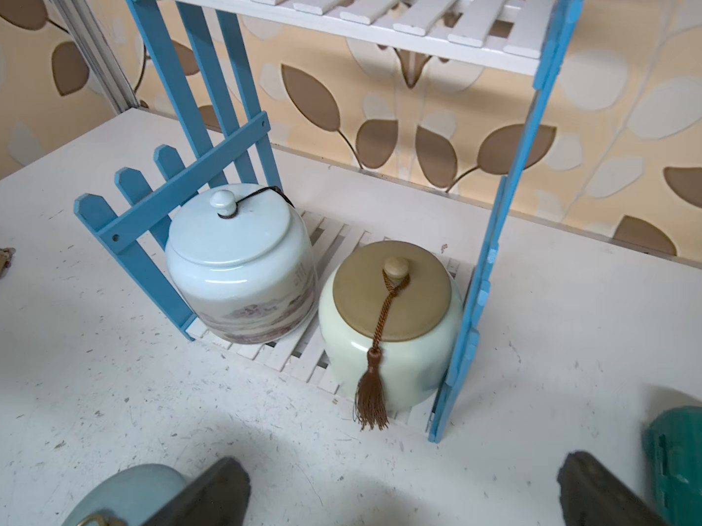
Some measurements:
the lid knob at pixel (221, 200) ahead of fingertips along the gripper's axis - 214 mm
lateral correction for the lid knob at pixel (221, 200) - left
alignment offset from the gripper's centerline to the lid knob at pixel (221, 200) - left by 150 mm, then up by 27 mm
